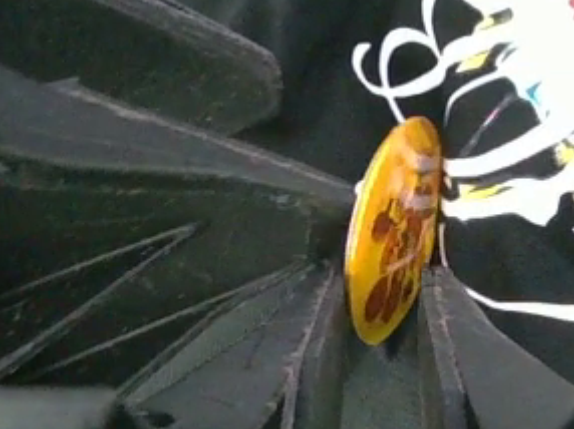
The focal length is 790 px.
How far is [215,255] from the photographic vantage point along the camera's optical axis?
0.123 meters

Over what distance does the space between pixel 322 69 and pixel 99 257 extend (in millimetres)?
83

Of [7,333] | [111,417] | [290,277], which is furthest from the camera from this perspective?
[290,277]

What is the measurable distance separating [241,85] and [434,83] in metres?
0.039

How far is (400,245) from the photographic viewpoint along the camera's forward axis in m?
0.147

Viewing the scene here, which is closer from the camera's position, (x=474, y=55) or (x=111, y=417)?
(x=111, y=417)

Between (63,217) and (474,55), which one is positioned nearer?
(63,217)

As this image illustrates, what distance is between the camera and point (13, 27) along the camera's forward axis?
0.413ft

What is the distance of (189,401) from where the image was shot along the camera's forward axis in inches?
3.28

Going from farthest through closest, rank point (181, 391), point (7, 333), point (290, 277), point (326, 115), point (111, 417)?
point (326, 115), point (290, 277), point (7, 333), point (181, 391), point (111, 417)

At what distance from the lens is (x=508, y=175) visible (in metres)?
0.151

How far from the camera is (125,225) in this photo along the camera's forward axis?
10.8 centimetres

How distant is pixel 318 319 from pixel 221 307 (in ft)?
0.085

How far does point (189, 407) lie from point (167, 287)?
4.4 cm

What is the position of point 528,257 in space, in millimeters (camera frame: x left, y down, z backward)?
(-48, 9, -150)

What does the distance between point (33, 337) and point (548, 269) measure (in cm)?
9.3

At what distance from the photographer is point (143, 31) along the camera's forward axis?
5.39 inches

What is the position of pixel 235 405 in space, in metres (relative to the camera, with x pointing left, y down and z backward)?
(0.005, 0.019, -0.081)

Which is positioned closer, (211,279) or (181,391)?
(181,391)

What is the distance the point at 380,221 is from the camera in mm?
138

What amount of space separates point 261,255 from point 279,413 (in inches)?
2.04

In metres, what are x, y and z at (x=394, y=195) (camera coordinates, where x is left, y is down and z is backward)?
(-0.020, -0.004, -0.142)

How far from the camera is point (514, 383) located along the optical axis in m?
0.086
